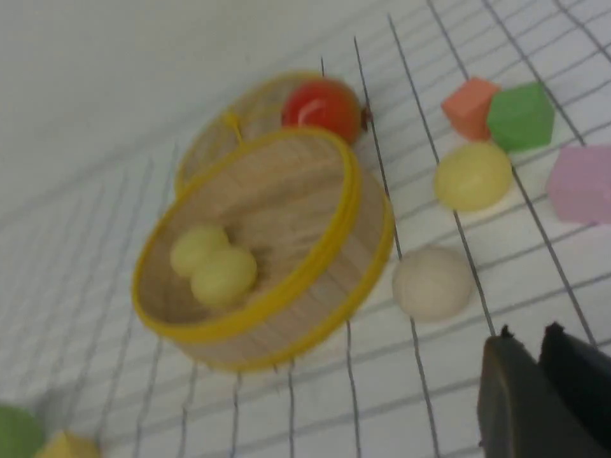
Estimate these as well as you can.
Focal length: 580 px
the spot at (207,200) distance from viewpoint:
22 in.
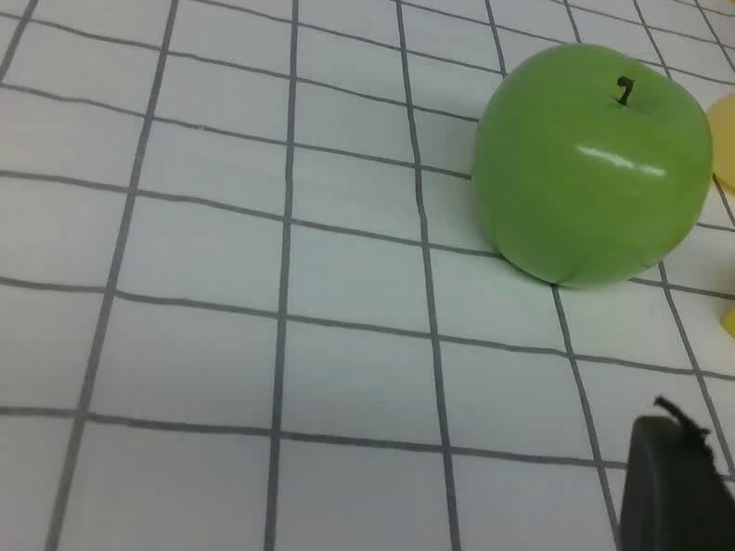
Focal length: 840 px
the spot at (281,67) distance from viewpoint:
13 in.
